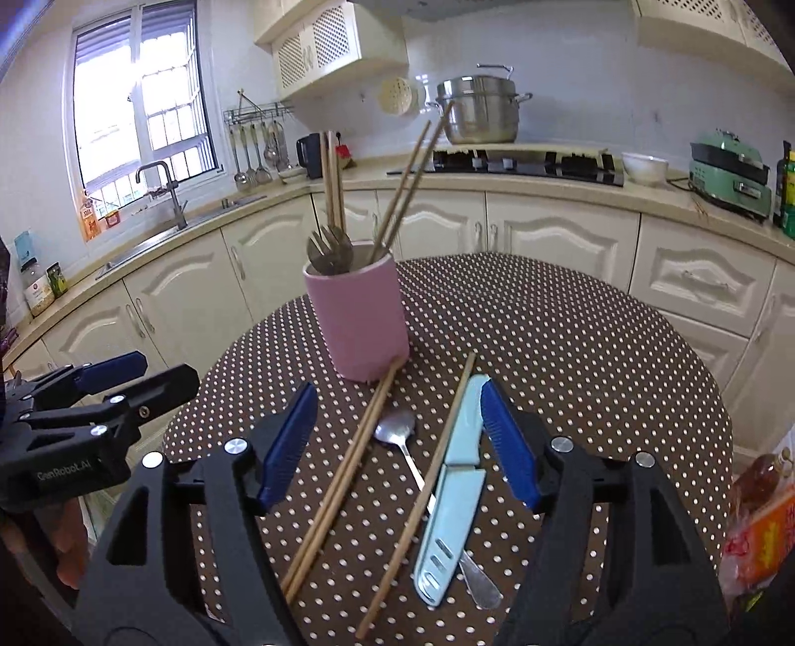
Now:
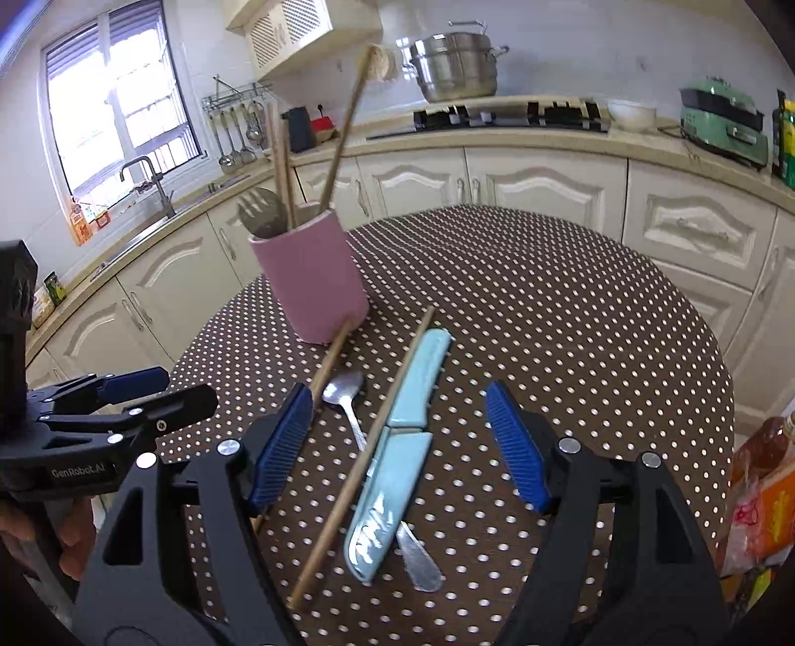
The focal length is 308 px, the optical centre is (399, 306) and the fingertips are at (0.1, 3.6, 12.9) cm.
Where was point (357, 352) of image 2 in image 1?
[403, 392]
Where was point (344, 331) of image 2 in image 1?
[392, 372]
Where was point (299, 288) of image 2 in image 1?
[352, 328]
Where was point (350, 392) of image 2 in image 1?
[403, 432]
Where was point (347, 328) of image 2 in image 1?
[394, 368]
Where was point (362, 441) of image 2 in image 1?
[419, 477]
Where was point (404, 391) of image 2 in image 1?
[456, 432]
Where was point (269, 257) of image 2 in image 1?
[326, 293]
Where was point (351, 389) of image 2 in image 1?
[404, 429]
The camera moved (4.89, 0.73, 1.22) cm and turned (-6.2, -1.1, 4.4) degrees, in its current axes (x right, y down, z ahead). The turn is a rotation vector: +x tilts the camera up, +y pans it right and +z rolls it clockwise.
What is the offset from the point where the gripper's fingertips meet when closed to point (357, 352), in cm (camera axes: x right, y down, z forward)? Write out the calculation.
In image 1: (403, 392)
Lens distortion: small
Without the rotation = (403, 392) rotated by (6.2, 1.1, -4.4) degrees = (414, 356)
Disparity in x = 414 − 357 = 57 px
Pixels from centre = 414 − 399 = 15 px
Depth = (focal length × move right − pixels from centre × move ahead) ÷ disparity = (308 × 4.89 − 15 × 1.22) ÷ 57 = (1506.12 − 18.3) ÷ 57 = 1487.82 ÷ 57 = 26.1 cm
Right of the camera = (x − centre x) × depth ÷ focal length = (357 − 399) × 26.1 ÷ 308 = -3.6 cm
Down from the camera = (y − centre y) × depth ÷ focal length = (352 − 306) × 26.1 ÷ 308 = 3.9 cm
Offset = (right, down, depth) − fingertips = (-3.6, 3.9, 26.1) − (0.1, 3.6, 12.9) = (-3.7, 0.3, 13.2) cm
If I closed now, would that point be between the fingertips? no
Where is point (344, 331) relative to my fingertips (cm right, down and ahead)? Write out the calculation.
In image 1: (392, 372)
Lens distortion: small
Without the rotation = (392, 372) rotated by (6.2, 1.1, -4.4) degrees = (402, 338)
Disparity in x = 402 − 344 = 58 px
Pixels from centre = 402 − 399 = 3 px
Depth = (focal length × move right − pixels from centre × move ahead) ÷ disparity = (308 × 4.89 − 3 × 1.22) ÷ 58 = (1506.12 − 3.66) ÷ 58 = 1502.46 ÷ 58 = 25.9 cm
Right of the camera = (x − centre x) × depth ÷ focal length = (344 − 399) × 25.9 ÷ 308 = -4.6 cm
Down from the camera = (y − centre y) × depth ÷ focal length = (331 − 306) × 25.9 ÷ 308 = 2.1 cm
Offset = (right, down, depth) − fingertips = (-4.6, 2.1, 25.9) − (0.1, 3.6, 12.9) = (-4.7, -1.5, 13.0) cm
If I closed now, would that point be between the fingertips? no
